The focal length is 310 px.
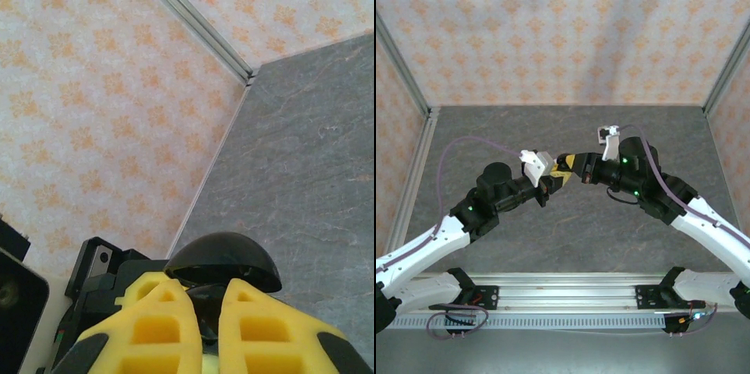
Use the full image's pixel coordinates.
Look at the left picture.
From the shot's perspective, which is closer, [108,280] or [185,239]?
[108,280]

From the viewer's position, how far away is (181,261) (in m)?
0.112

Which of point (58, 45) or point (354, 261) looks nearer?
point (354, 261)

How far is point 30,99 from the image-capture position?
61.9 centimetres

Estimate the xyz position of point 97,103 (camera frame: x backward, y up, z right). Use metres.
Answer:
(-0.687, 0.185, -0.196)

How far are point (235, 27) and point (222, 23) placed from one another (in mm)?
35

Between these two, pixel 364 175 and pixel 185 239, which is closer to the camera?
pixel 364 175

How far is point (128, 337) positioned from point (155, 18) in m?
0.801

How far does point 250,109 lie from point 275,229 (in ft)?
1.140

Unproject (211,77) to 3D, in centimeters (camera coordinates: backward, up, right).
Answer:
(-83.4, 30.2, 6.8)

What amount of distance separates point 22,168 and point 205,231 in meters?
0.390

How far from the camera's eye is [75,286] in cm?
16.7

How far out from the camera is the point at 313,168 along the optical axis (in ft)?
1.688

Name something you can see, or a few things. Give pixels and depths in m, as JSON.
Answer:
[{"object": "domed lid", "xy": [223, 262], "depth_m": 0.101}]

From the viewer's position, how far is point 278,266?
48.0 cm

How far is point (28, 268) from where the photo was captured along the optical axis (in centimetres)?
12.6

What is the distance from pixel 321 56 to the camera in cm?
63.4

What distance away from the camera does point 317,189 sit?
19.21 inches
